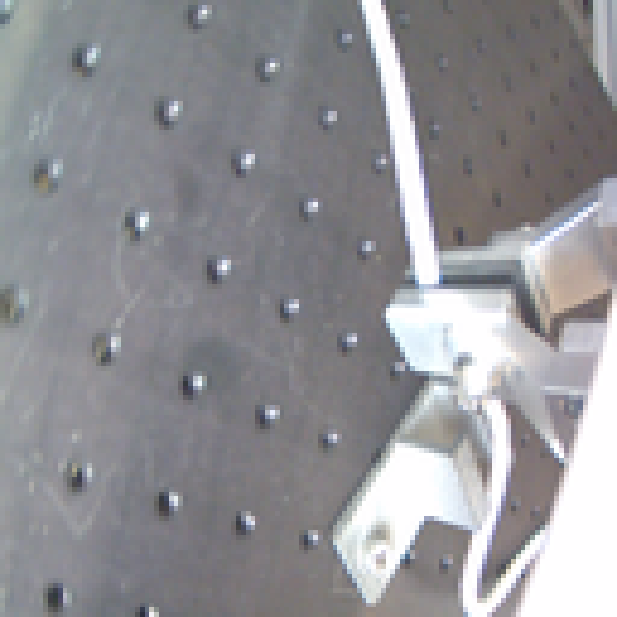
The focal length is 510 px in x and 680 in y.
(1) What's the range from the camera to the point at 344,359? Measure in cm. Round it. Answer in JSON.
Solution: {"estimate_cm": 16}
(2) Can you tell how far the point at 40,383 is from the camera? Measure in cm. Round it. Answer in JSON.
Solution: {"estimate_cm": 11}
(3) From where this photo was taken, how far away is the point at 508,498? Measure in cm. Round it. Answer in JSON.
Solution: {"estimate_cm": 22}
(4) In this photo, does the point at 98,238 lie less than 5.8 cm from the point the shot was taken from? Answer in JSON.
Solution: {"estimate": false}
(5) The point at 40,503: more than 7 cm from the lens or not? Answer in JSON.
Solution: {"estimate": true}
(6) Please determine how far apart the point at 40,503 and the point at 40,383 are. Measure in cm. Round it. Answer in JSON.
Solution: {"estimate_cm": 2}
